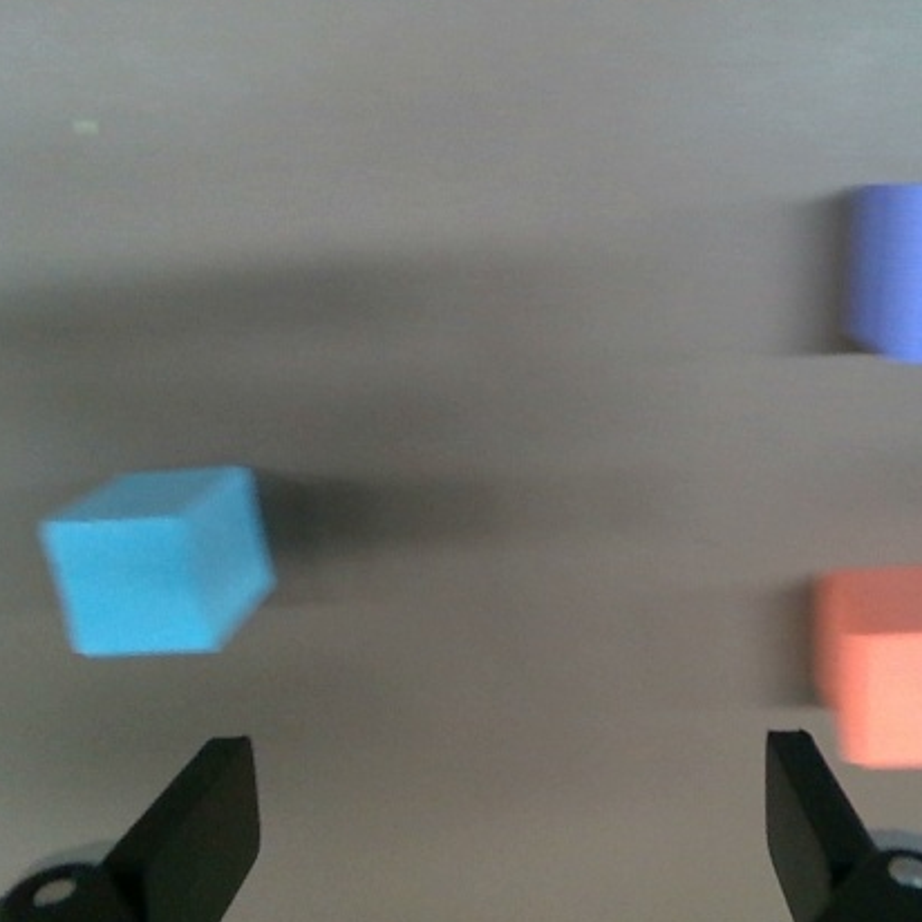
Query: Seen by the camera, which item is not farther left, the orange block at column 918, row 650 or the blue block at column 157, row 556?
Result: The orange block
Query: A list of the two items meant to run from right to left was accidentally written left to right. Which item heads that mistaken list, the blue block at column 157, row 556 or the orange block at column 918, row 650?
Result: The blue block
